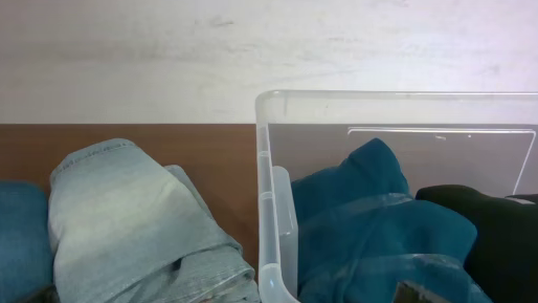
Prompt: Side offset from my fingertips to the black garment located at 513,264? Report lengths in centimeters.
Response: right 20.2

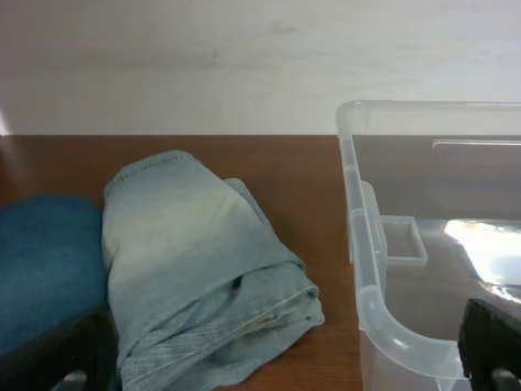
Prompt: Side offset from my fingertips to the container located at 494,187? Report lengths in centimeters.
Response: right 21.6

